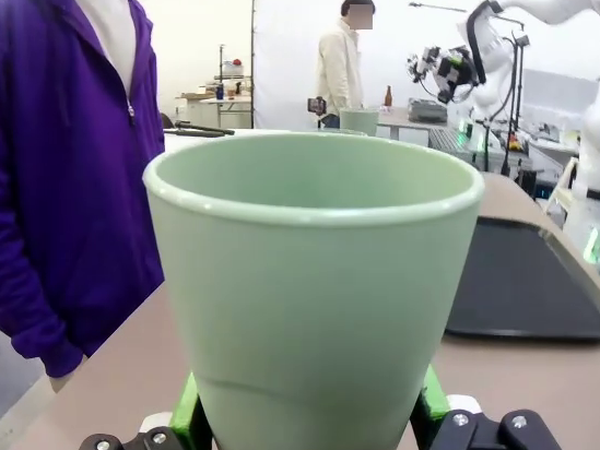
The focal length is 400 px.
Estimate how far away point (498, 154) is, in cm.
204.6
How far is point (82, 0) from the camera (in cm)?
43.6
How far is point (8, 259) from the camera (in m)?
0.414
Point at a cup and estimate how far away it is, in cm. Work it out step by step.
Pixel: (361, 120)
Edges: (340, 120), (378, 123)
Size in pixels = sqrt((378 - 340)**2 + (123 - 120)**2) = 38 px
Real size ~ 8.1 cm
Distance = focal length * real size / size in pixels = 400 * 8.1 / 38 = 85.3 cm
